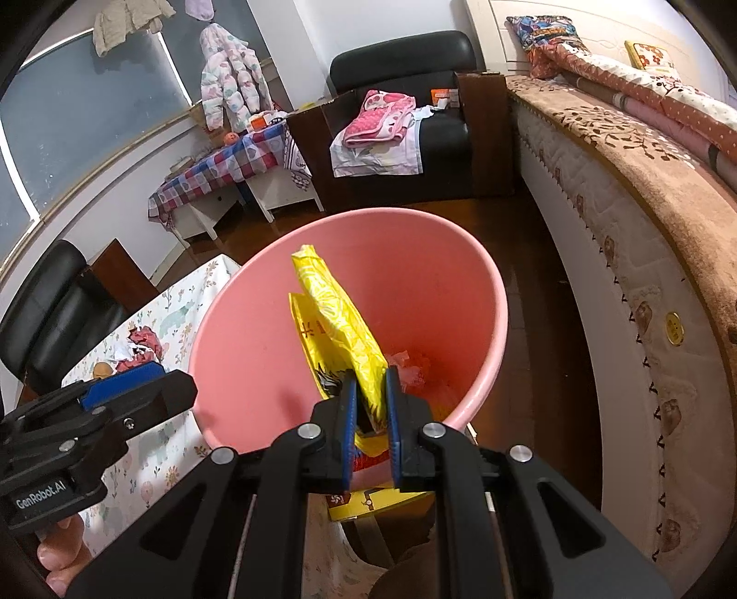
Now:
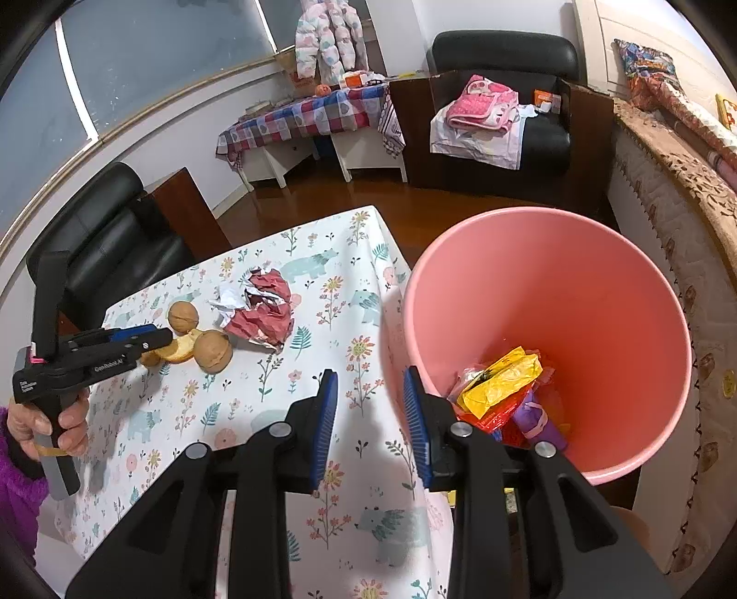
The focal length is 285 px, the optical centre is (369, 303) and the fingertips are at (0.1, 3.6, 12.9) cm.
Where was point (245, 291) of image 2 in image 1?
[130, 347]
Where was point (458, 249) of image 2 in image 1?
[261, 275]
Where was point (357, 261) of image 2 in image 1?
[200, 307]
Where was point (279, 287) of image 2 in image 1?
[149, 339]
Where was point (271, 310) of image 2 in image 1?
[142, 358]
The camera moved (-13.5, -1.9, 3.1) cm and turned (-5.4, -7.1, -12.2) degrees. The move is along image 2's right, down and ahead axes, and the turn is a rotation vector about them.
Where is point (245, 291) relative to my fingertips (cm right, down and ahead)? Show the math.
Match in image 1: (130, 347)
Lens distortion: too large to triangulate
Estimated depth ~ 25.0 cm
Right of the camera ~ -11.7 cm
Down from the camera ~ -1.2 cm
Offset = (right, down, depth) - fingertips = (-11.7, -1.2, 25.0) - (0.1, 3.6, 12.9) = (-11.8, -4.8, 12.1) cm
Between the fingers? no
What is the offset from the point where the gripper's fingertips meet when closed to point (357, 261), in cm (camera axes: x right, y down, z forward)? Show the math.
Match in image 1: (200, 307)
Lens distortion: too large to triangulate
Estimated depth ~ 26.4 cm
Right of the camera = (x - centre x) * depth / focal length = (357 - 369) * 26.4 / 285 = -1.1 cm
Down from the camera = (y - centre y) * depth / focal length = (261 - 303) * 26.4 / 285 = -3.9 cm
Offset = (right, down, depth) - fingertips = (-1.1, -3.9, 26.4) - (0.1, 3.6, 12.9) = (-1.2, -7.5, 13.5) cm
Between the fingers? no
